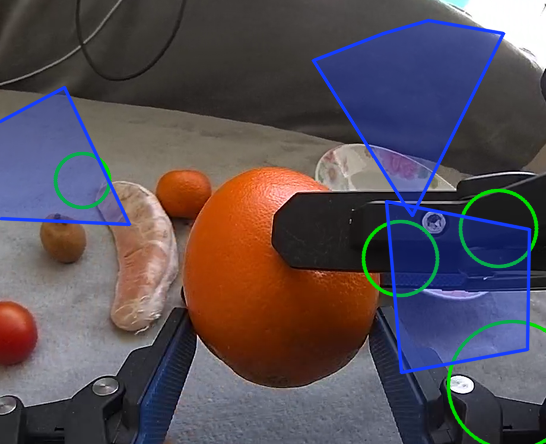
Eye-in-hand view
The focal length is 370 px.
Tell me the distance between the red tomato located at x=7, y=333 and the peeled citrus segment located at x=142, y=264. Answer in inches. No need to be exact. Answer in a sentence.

Measured in 3D, the distance from the red tomato located at x=7, y=333 to the peeled citrus segment located at x=142, y=264 is 3 inches.

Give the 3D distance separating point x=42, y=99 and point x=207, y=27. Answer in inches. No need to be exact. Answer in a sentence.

A string stretched from point x=42, y=99 to point x=207, y=27 would measure 7 inches.

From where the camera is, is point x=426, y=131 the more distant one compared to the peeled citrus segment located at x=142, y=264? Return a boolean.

True

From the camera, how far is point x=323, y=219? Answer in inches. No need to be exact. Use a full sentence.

The distance between the camera and point x=323, y=219 comes out to 3 inches.

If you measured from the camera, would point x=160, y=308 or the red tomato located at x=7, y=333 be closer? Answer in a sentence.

Looking at point x=160, y=308 and the red tomato located at x=7, y=333, what sits nearer the lens is the red tomato located at x=7, y=333.

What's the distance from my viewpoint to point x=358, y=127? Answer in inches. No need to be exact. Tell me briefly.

The camera is separated from point x=358, y=127 by 17 inches.

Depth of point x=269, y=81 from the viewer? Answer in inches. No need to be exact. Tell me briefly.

Point x=269, y=81 sits 14 inches from the camera.

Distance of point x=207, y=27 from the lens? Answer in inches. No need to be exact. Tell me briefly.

The camera sees point x=207, y=27 at a depth of 12 inches.

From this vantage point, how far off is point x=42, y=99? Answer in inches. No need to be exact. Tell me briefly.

The distance from the camera to point x=42, y=99 is 11 inches.

